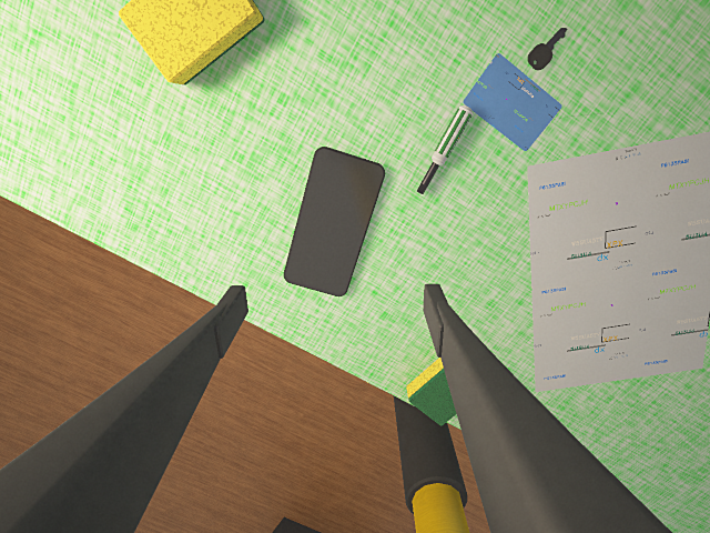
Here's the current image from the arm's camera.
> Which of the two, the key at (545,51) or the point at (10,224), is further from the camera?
The point at (10,224).
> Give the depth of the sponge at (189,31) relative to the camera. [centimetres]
Around 34.3 cm.
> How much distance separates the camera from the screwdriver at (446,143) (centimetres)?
Around 39.1 cm.
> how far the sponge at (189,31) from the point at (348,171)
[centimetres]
Around 18.8 cm.
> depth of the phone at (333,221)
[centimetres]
Around 42.9 cm.
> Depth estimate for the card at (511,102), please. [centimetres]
Around 39.0 cm.
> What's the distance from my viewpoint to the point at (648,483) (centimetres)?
Around 57.1 cm.
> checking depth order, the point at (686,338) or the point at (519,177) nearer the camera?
The point at (519,177).
